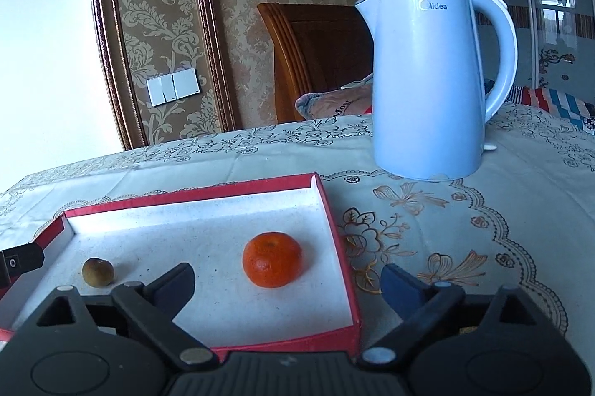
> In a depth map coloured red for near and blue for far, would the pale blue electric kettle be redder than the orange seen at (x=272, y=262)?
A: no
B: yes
A
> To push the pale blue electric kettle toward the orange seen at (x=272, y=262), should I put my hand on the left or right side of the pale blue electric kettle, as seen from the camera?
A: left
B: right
B
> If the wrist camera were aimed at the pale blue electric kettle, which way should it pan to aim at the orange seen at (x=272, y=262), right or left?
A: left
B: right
A
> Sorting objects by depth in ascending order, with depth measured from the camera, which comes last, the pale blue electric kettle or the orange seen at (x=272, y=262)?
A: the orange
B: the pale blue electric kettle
B
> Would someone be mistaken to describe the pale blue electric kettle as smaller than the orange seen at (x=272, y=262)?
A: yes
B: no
A
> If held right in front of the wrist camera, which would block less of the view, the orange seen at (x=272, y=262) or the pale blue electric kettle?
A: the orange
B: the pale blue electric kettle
A
